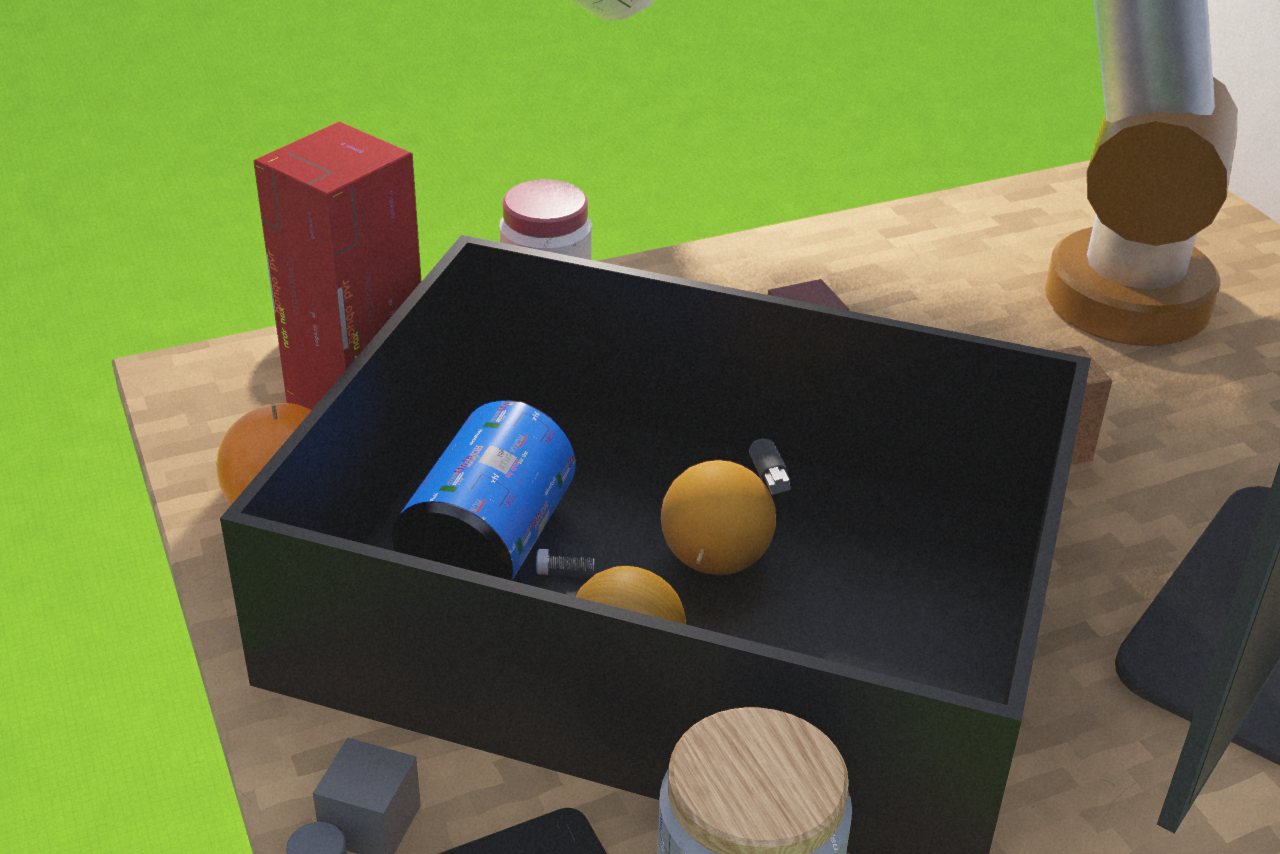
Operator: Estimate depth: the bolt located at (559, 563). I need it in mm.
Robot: It's roughly 935 mm from the lens.
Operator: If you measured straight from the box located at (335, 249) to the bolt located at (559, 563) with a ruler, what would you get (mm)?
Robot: That's roughly 228 mm.
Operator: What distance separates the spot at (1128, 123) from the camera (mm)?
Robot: Around 1077 mm.
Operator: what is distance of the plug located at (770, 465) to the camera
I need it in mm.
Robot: Its depth is about 927 mm.
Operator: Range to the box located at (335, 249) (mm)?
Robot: Maybe 940 mm.
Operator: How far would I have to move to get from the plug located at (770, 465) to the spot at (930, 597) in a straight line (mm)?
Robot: roughly 123 mm
